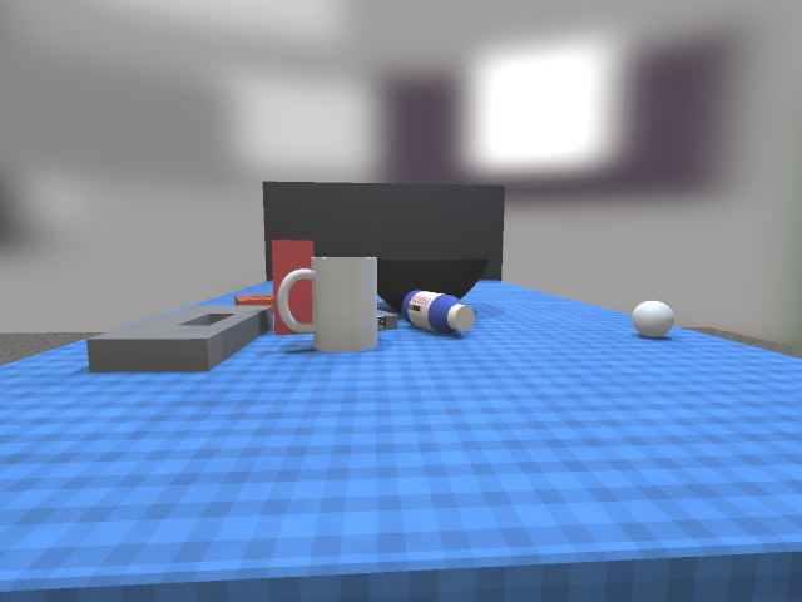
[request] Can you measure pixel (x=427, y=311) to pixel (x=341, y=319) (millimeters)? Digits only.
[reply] 125
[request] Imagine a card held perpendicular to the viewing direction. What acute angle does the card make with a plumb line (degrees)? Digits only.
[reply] 7
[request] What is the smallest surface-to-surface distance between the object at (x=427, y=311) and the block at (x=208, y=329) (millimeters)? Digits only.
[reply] 167
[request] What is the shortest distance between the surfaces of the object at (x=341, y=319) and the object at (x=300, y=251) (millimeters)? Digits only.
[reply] 36
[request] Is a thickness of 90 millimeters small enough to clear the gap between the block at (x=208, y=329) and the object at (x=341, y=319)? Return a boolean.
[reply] False
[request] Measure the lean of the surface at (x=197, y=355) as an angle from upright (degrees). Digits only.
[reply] 0
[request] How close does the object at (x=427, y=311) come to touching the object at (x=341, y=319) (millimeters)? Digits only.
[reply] 72
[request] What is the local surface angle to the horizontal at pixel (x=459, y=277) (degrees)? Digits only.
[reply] 58
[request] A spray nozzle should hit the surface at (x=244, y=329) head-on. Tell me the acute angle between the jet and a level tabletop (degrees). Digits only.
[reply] 1
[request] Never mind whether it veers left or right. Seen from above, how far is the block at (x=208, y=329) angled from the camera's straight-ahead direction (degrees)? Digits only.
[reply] 2
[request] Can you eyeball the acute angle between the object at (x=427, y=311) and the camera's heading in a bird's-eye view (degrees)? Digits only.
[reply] 32
